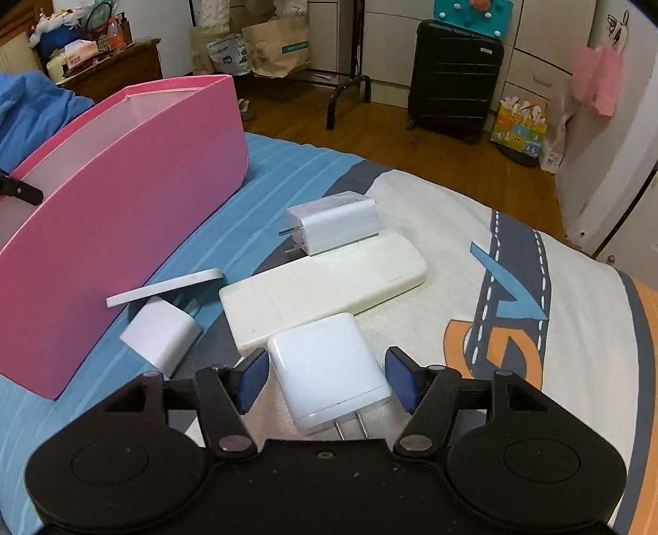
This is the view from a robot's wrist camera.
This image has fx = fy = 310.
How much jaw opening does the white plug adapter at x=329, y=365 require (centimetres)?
About 5.1 cm across.

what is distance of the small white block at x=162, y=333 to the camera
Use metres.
Around 0.171 m.

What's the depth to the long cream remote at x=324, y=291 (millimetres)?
About 192 mm from the camera.

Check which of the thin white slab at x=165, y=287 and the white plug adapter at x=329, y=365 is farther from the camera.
I'd go with the thin white slab.

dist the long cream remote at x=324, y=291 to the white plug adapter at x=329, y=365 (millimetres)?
My estimate is 55 mm.

